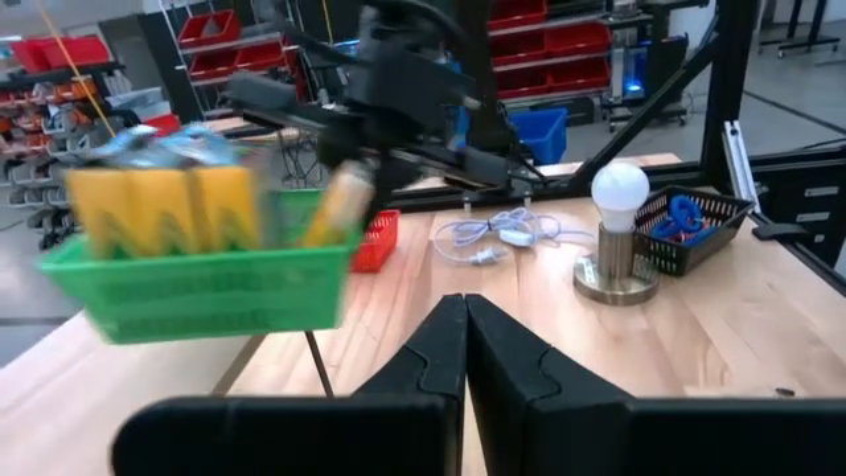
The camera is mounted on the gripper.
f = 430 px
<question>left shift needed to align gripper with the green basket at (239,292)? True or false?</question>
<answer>true</answer>
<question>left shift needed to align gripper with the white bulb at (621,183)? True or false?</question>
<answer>false</answer>
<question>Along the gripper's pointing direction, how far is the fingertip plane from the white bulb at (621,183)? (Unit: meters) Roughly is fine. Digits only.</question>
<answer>0.36</answer>
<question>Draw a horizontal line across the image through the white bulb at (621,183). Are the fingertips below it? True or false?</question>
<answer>true</answer>
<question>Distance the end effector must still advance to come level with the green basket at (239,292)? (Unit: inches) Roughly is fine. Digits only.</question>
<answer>4</answer>
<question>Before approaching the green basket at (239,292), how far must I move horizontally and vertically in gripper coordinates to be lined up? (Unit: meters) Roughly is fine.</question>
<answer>0.11 left / 0.05 down</answer>
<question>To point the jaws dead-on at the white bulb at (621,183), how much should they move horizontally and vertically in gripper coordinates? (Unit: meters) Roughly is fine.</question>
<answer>0.20 right / 0.04 down</answer>
